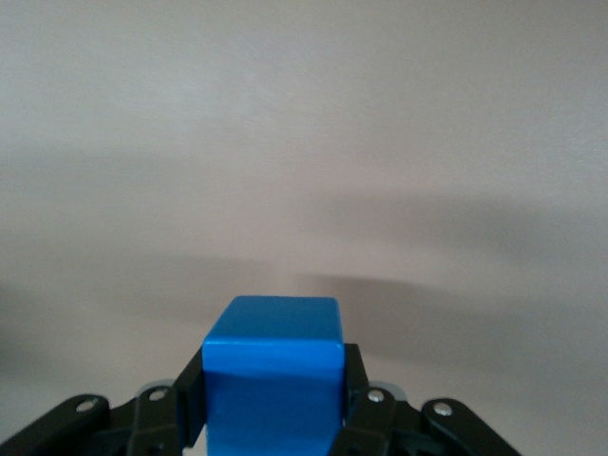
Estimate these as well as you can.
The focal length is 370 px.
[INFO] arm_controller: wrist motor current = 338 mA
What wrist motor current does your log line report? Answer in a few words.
338 mA
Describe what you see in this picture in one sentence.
A glossy blue block sits between two black gripper fingers with visible screws, in front of a plain, pale grey surface with soft shadows.
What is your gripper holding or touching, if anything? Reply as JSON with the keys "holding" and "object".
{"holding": true, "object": "blue block"}
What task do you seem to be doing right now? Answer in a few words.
Picking up or moving a block
which of the spot at pixel (x=545, y=181) and the blue cube near (x=274, y=375) does the camera see from farther away
Reply in plain English.
Of the two, the spot at pixel (x=545, y=181) and the blue cube near (x=274, y=375), the farther is the spot at pixel (x=545, y=181).
